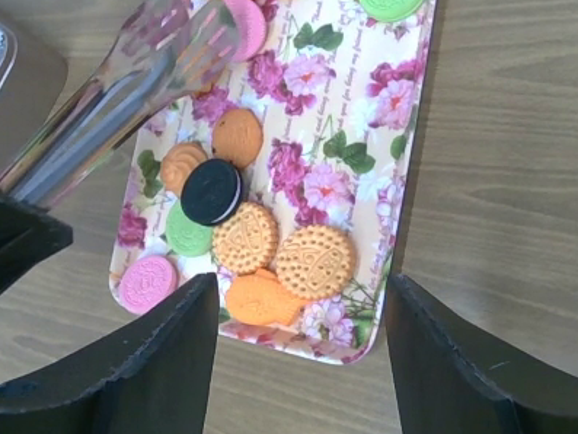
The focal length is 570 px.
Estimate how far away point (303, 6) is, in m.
0.394
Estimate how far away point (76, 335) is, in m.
0.453
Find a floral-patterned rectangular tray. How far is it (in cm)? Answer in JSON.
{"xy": [331, 88], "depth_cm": 37.4}
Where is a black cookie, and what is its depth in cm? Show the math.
Pixel: (211, 197)
Edges: (198, 221), (228, 161)
Size in pixels = √((228 − 198)² + (221 − 161)²) = 67 px
Physical size ≈ 4.4 cm
Distance = focal length × physical size / size in pixels = 570 × 4.4 / 67 = 37.4 cm
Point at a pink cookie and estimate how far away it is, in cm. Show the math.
Pixel: (150, 278)
Edges: (124, 306), (168, 261)
Size in pixels = √((168 − 124)² + (306 − 261)²) = 63 px
Physical size ≈ 4.4 cm
Distance = focal length × physical size / size in pixels = 570 × 4.4 / 63 = 39.8 cm
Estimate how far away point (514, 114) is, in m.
0.322
